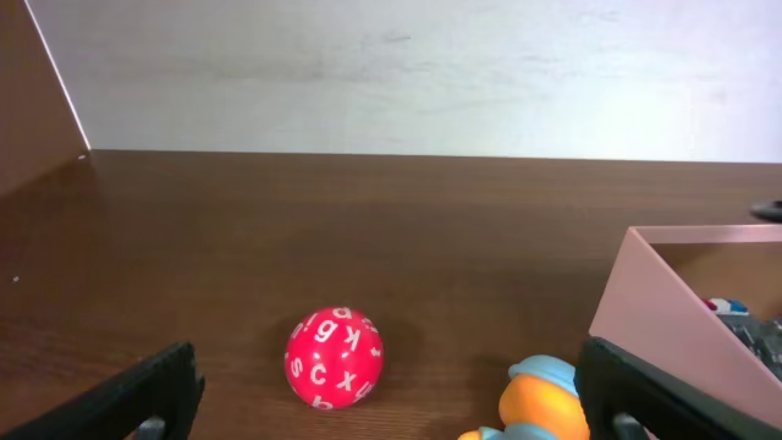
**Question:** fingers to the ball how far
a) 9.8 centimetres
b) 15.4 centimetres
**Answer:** b

